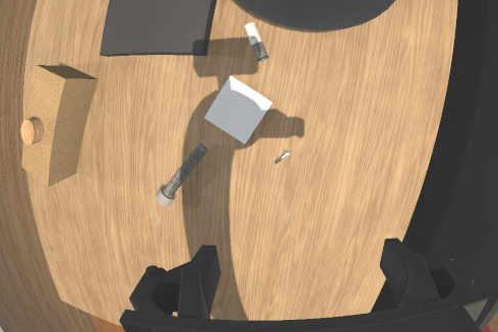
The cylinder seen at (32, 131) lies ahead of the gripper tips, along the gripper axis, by 16 cm.
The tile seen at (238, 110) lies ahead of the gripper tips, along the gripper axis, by 24 cm.
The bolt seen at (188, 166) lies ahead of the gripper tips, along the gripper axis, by 23 cm.
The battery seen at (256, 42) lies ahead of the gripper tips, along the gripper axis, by 23 cm.
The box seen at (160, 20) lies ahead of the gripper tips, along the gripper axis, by 23 cm.
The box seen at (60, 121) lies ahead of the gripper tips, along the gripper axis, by 19 cm.
